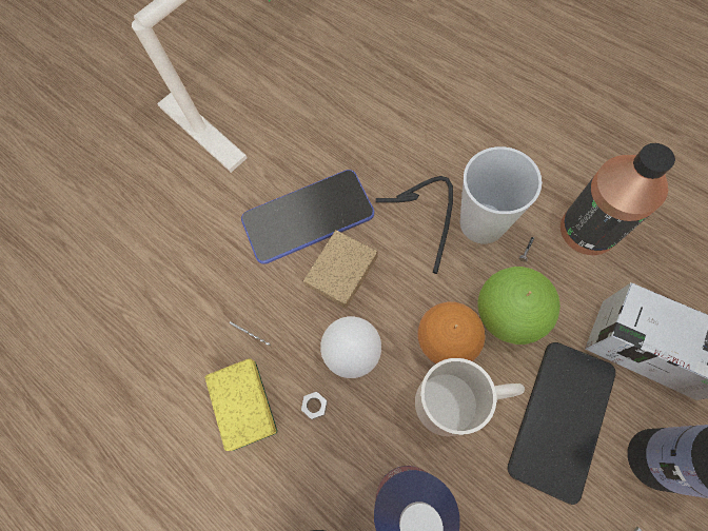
The photo places the nut seen at column 309, row 399 at a depth of 55.1 cm.
The nut seen at column 309, row 399 and the box seen at column 340, row 269 are 15.4 cm apart.
The range from the camera to the mug seen at column 459, row 397 is 55.1 cm.
Out of point column 458, row 423 and point column 427, row 201, closest to the camera is point column 458, row 423.
The distance from the camera to the box seen at column 340, row 269 minus the distance to point column 623, row 217 comes out to 8.4 cm.
Between the mug seen at column 459, row 397 and point column 669, row 322, the distance is 21.9 cm.
